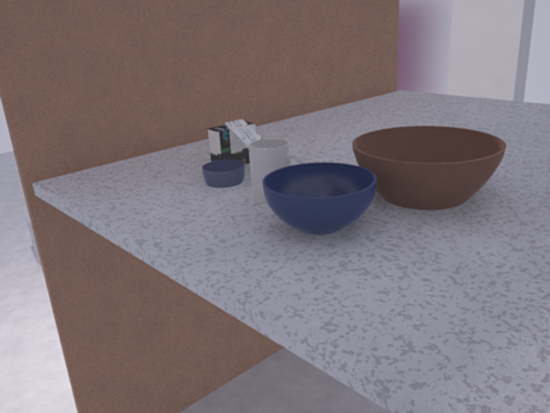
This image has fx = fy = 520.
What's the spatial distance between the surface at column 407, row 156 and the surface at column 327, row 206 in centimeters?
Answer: 35.4 cm
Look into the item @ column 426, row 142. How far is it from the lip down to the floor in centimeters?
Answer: 9.1 cm
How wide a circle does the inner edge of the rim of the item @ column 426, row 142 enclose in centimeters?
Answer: 24.1 cm
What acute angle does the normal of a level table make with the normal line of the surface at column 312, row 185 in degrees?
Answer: 63°
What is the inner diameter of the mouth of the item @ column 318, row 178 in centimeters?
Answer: 16.4 cm
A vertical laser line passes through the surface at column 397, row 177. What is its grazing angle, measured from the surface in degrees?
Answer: 22°
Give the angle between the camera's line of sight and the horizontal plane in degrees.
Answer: 21°
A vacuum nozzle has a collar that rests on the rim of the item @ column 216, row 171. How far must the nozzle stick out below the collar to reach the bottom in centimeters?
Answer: 2.6 cm
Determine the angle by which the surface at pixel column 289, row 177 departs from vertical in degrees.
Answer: 10°
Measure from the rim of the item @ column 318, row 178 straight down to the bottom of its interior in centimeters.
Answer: 7.2 cm
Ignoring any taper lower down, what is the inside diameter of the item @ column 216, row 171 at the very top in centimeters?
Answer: 8.2 cm
